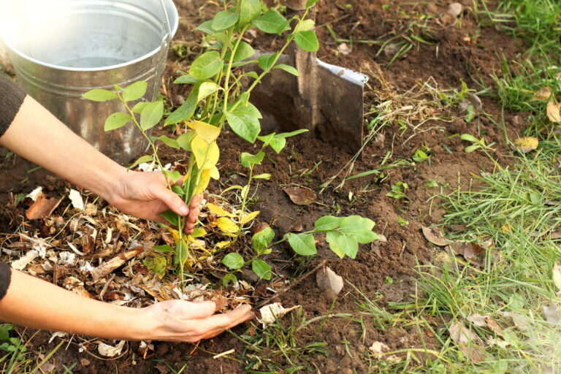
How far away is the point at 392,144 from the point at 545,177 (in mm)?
649

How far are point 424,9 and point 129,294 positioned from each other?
91.1 inches

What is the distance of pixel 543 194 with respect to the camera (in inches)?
91.8

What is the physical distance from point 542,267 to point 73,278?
1683mm

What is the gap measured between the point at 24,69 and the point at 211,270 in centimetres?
111

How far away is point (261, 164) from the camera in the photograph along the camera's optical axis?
2525 millimetres

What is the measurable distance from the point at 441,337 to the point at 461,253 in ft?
1.34

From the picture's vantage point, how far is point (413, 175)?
243cm

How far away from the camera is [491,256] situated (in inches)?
83.4

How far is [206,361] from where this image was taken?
1811 millimetres

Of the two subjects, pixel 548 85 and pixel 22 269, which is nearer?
pixel 22 269

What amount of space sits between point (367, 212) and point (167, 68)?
137cm

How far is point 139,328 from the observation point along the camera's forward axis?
155 cm

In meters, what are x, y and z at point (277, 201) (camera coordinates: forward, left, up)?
(2.38, 0.01, -0.06)

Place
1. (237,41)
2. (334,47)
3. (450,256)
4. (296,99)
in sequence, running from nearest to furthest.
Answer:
1. (237,41)
2. (450,256)
3. (296,99)
4. (334,47)

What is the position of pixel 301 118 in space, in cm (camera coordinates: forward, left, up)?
(260, -9, 31)

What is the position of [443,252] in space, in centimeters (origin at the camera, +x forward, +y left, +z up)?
(214, -61, -25)

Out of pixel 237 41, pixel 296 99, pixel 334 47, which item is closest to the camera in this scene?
pixel 237 41

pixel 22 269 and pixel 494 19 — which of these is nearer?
pixel 22 269

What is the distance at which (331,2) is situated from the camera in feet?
10.9

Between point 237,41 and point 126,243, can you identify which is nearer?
point 237,41

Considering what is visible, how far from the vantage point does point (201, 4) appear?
337 centimetres

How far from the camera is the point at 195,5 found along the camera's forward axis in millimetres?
3355
